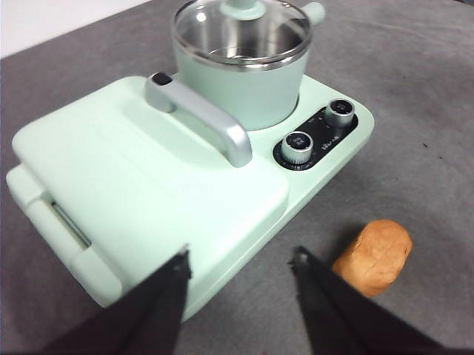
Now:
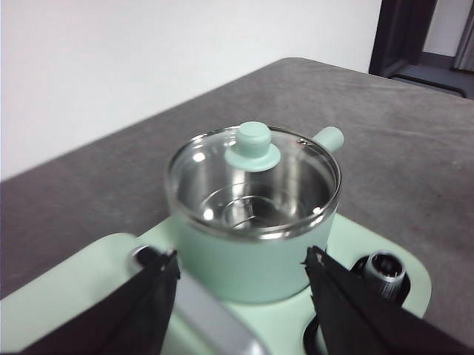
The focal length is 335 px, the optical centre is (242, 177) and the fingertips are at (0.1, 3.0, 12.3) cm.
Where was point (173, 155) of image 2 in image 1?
[178, 9]
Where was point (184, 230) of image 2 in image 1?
[190, 66]
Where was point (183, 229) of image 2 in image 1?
[189, 65]
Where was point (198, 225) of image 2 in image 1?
[200, 59]
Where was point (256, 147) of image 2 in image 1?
[245, 1]
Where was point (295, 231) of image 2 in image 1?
[272, 65]
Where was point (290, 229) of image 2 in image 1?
[268, 62]
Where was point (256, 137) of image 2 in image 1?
out of view
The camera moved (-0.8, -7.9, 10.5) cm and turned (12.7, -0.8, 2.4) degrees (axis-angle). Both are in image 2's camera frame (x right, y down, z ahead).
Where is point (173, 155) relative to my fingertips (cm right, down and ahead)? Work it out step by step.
Match in image 1: (178, 9)
Lens distortion: small
Without the rotation = (178, 9) rotated by (-12.7, 0.8, -2.4) degrees = (183, 97)
Disparity in y = 97 − 155 = -58 px
Pixels from centre = 97 − 177 = -80 px
Depth = (focal length × move down − pixels from centre × move ahead) / disparity = (335 × (-7.9) − (-80) × 10.5) / (-58) = (-2646.5 − (-840)) / (-58) = -1806.5 / (-58) = 31.1 cm
Right of the camera = (x − centre x) × depth / focal length = (173 − 242) × 31.1 / 335 = -6.4 cm
Down from the camera = (y − centre y) × depth / focal length = (155 − 177) × 31.1 / 335 = -2.0 cm
From the fingertips = (right, down, depth) − fingertips = (-6.4, -2.0, 31.1) − (0.1, 3.0, 12.3) = (-6.5, -5.0, 18.8) cm
Between the fingers? no
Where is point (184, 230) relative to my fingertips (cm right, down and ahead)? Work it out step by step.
Match in image 1: (190, 66)
Lens distortion: small
Without the rotation = (190, 66) rotated by (-12.7, 0.8, -2.4) degrees = (194, 146)
Disparity in y = 146 − 230 = -84 px
Pixels from centre = 146 − 177 = -31 px
Depth = (focal length × move down − pixels from centre × move ahead) / disparity = (335 × (-7.9) − (-31) × 10.5) / (-84) = (-2646.5 − (-325.5)) / (-84) = -2321 / (-84) = 27.6 cm
Right of the camera = (x − centre x) × depth / focal length = (184 − 242) × 27.6 / 335 = -4.8 cm
Down from the camera = (y − centre y) × depth / focal length = (230 − 177) × 27.6 / 335 = 4.4 cm
From the fingertips = (right, down, depth) − fingertips = (-4.8, 4.4, 27.6) − (0.1, 3.0, 12.3) = (-4.9, 1.4, 15.3) cm
Between the fingers? no
